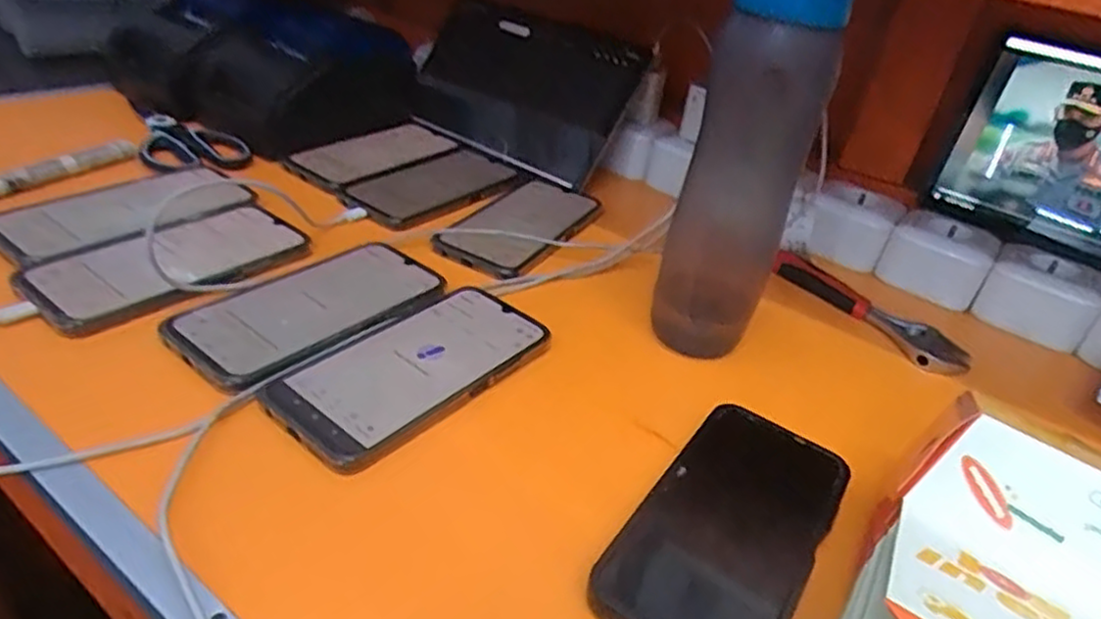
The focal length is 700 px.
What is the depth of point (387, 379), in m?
0.410
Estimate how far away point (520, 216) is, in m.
0.584
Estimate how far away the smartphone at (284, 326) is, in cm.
45.0
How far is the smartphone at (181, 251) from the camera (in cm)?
46.6
